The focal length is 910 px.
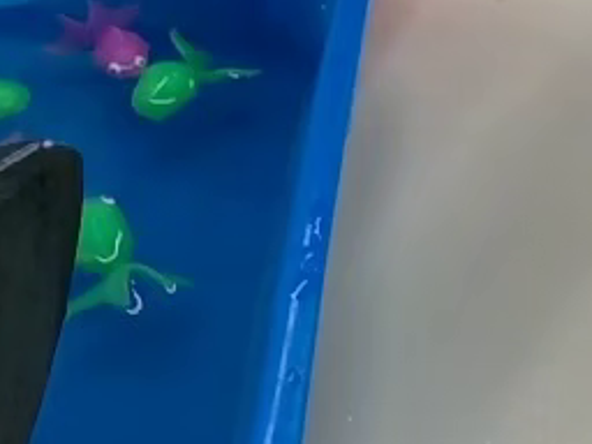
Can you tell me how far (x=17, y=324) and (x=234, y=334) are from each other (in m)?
0.155

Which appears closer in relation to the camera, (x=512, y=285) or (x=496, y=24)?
(x=512, y=285)

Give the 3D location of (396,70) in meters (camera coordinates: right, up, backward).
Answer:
(0.036, 0.055, -0.325)

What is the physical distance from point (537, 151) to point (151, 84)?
0.428 feet

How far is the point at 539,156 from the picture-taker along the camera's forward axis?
303mm

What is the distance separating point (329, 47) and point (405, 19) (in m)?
0.129

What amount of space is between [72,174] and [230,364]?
0.136 metres

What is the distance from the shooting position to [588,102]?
1.063ft

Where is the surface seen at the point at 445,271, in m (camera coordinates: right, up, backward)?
(0.043, -0.014, -0.266)

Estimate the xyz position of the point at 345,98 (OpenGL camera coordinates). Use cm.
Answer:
(1.2, 3.0, -21.6)

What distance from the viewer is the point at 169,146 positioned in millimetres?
277

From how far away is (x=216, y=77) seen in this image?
0.970ft

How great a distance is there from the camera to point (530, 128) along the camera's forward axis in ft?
1.027

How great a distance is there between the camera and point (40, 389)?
9.1 centimetres

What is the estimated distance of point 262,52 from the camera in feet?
0.993

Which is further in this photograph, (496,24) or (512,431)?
(496,24)

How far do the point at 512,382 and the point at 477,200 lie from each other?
0.066 metres

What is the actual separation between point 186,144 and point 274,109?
0.032 m

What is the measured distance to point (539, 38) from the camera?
0.347 meters

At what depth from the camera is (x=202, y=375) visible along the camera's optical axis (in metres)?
0.227
